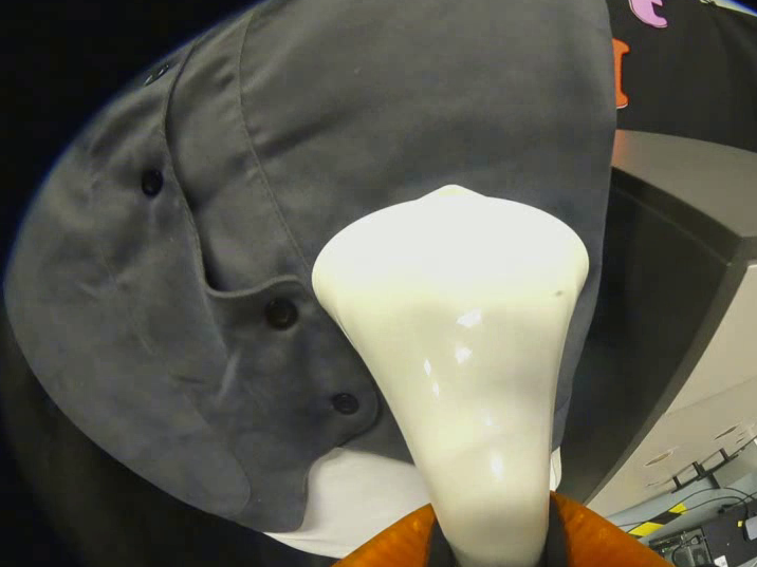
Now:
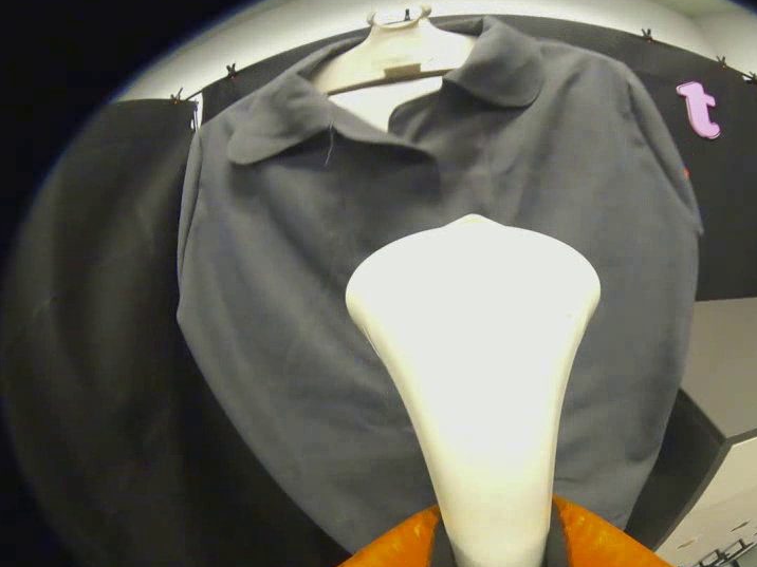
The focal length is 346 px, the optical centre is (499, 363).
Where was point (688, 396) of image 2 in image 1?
[626, 175]
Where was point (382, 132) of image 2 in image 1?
out of view
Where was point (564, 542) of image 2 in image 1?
on the gripper
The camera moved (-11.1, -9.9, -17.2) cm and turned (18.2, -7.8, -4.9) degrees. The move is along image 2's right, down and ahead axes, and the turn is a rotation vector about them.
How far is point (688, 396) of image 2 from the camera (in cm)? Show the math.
Match in image 1: (626, 175)
Lens distortion: too large to triangulate
Depth ≈ 34.0 cm
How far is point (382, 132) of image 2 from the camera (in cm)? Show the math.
Match in image 1: out of view, so can't triangulate
Depth ≈ 18.5 cm
